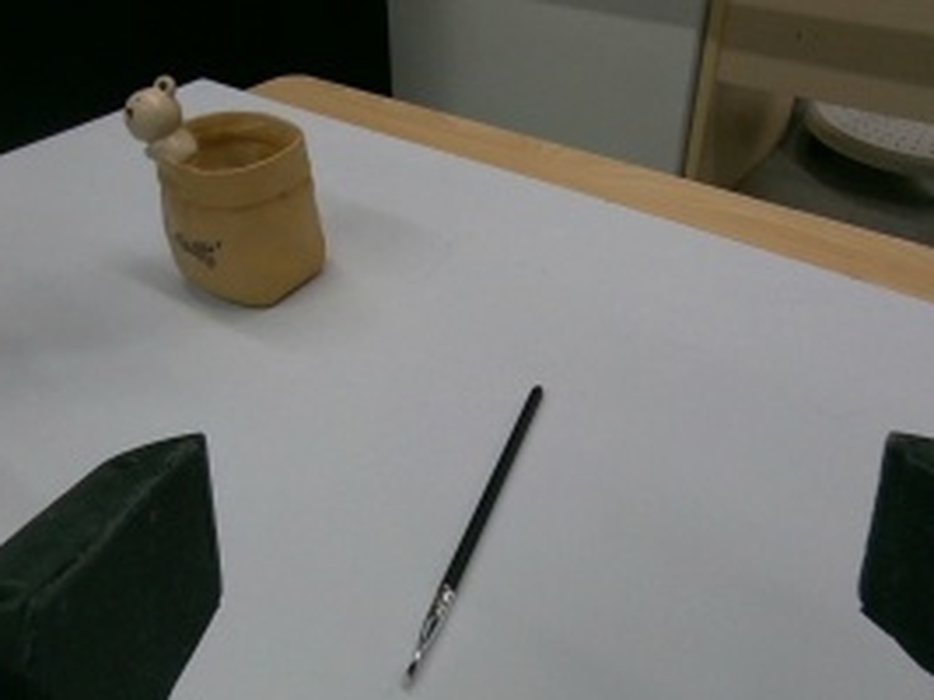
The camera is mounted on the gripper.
1. Project the centers of the pen seen at (442, 600) and the cup seen at (243, 225) onto the image's horizontal axis. Which end of the resulting interval, left or right, comes from the cup seen at (243, 225)?
left
2. In a photo editor, should I drag the cup seen at (243, 225) right or left to bring it horizontally closer to the pen seen at (442, 600)?
right
3. If this photo were flipped upside down, would the pen seen at (442, 600) appear below the cup seen at (243, 225)?
no
